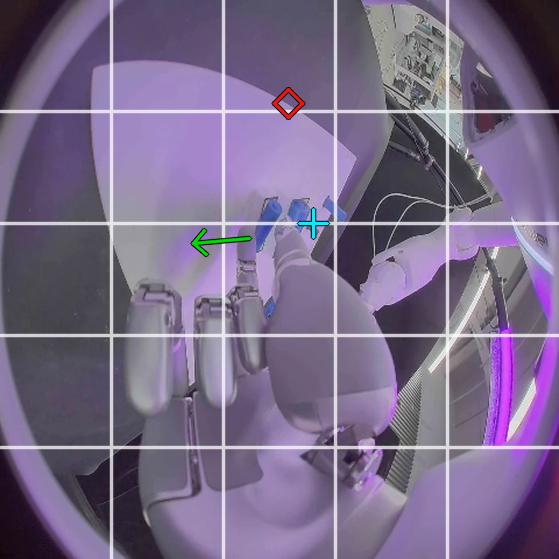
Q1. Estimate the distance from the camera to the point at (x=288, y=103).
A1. 3.7 inches.

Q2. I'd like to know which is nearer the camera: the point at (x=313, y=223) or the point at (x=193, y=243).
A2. The point at (x=193, y=243).

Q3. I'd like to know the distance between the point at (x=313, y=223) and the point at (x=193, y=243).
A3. 9.0 inches.

